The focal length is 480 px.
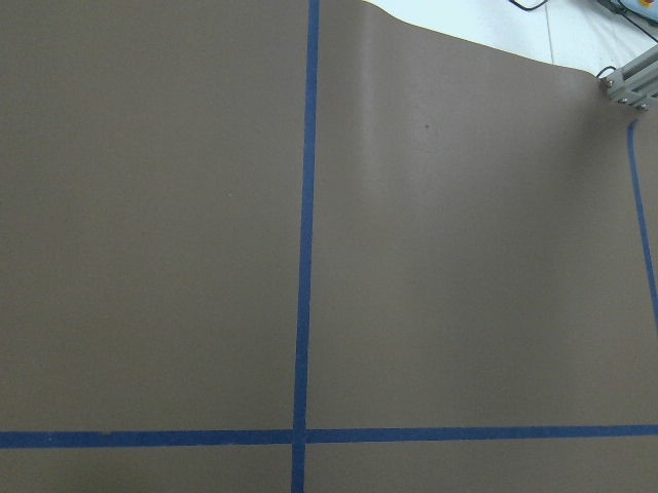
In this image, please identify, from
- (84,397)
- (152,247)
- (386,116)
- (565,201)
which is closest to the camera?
(84,397)

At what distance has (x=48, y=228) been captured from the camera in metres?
0.334

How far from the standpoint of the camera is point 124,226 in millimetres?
351

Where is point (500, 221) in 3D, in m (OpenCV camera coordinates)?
(0.168, -0.028, 0.471)

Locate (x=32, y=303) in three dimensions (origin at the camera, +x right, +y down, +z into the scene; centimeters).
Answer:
(-19.9, 3.6, 31.9)

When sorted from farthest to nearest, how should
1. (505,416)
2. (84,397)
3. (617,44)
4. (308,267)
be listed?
1. (617,44)
2. (505,416)
3. (308,267)
4. (84,397)

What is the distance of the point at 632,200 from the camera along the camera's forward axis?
54.4 centimetres

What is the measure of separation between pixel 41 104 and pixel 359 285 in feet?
0.917

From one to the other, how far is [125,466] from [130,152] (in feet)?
0.736

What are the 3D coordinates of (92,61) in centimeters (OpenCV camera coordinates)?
(-18.5, -14.7, 37.2)

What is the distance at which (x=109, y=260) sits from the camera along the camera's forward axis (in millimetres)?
342

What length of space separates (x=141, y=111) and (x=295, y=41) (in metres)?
0.157

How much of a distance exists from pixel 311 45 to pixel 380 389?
0.315m

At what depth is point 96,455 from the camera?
311 millimetres

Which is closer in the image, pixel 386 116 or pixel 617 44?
pixel 386 116

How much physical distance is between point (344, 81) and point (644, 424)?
0.446 meters

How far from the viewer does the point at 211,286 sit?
0.362 m

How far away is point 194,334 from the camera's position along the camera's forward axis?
0.350m

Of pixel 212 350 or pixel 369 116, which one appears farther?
pixel 369 116

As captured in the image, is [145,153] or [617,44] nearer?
[145,153]

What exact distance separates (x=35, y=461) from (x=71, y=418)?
1.22 inches

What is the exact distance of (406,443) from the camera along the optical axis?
38.4 centimetres

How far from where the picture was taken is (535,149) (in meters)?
0.511
